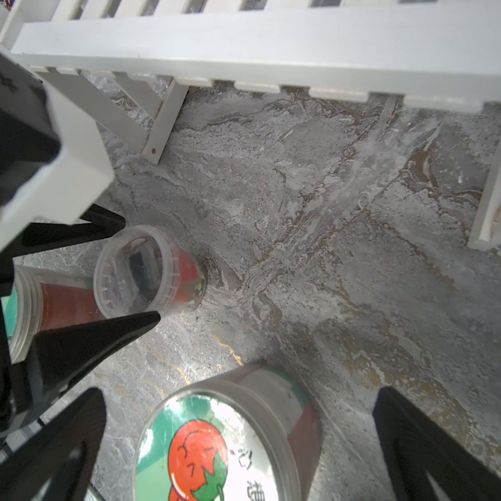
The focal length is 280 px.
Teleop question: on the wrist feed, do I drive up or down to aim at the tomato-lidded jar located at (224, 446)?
Down, toward the tomato-lidded jar located at (224, 446).
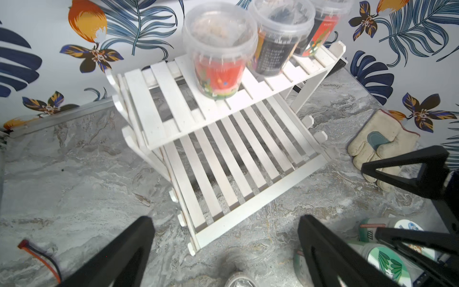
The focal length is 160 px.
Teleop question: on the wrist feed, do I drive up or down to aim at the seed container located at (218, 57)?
Up, toward the seed container located at (218, 57).
